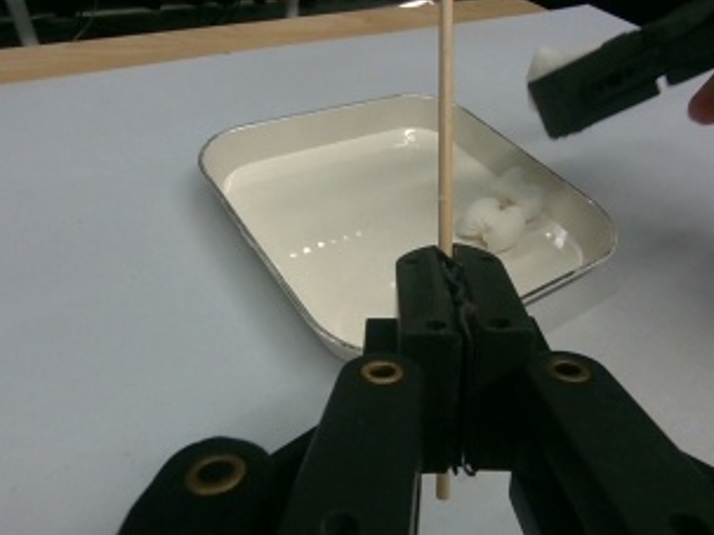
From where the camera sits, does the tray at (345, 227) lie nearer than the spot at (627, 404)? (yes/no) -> no
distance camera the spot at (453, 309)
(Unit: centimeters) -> I'd estimate 8.3 centimeters.
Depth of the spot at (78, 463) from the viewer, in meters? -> Roughly 0.152 meters from the viewpoint.
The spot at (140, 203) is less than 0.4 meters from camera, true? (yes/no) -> yes
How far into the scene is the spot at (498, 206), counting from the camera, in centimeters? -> Its depth is about 22.5 centimeters.
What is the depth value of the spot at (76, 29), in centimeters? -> The camera is 168.8 centimeters from the spot at (76, 29).
